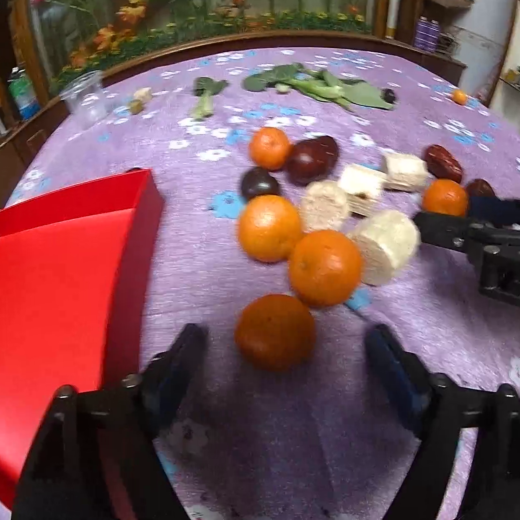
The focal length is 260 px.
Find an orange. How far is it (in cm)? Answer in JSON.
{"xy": [325, 263], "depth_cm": 10.9}
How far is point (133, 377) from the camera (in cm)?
6.9
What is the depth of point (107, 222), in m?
0.162
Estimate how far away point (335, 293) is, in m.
0.110
